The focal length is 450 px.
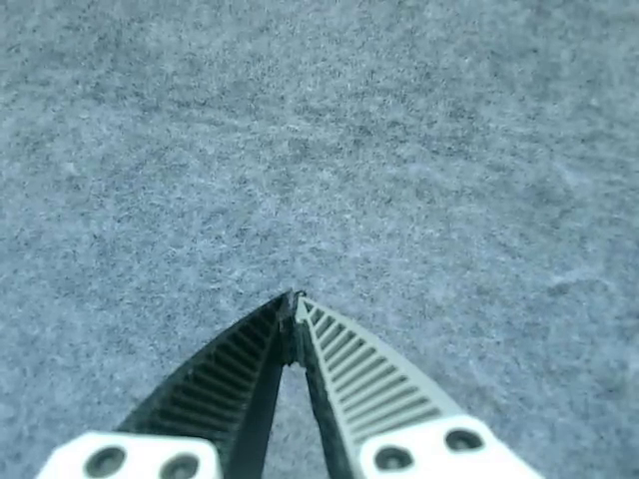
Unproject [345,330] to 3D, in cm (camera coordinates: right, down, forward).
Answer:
(0.7, 2.2, 11.1)

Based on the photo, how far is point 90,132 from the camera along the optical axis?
17.9 centimetres

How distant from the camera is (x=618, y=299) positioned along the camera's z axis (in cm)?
14.6

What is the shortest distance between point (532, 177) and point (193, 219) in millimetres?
122

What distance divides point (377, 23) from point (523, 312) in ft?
0.377

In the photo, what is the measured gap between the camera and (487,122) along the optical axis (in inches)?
6.23

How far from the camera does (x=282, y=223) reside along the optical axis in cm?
16.4

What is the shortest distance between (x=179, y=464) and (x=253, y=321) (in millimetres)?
48

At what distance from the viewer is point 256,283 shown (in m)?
0.163

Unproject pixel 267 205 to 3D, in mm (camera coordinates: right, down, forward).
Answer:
(-19, -13, 166)

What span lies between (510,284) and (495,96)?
66mm

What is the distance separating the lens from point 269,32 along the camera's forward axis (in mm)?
173

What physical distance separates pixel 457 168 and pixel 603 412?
0.091 m

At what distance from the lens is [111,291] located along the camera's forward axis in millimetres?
171

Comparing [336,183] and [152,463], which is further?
[336,183]

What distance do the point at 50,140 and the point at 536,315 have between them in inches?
7.59

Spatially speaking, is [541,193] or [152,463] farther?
[541,193]

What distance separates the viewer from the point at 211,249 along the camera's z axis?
16.7cm

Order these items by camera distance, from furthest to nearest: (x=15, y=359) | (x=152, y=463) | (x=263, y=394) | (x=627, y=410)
(x=15, y=359) > (x=627, y=410) > (x=263, y=394) > (x=152, y=463)

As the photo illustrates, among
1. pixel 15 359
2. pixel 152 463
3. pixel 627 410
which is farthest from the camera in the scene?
pixel 15 359

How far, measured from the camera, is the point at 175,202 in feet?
0.562

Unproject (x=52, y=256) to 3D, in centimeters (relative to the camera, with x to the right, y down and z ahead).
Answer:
(-10.3, 0.7, 17.5)

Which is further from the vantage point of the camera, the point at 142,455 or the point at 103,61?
the point at 103,61
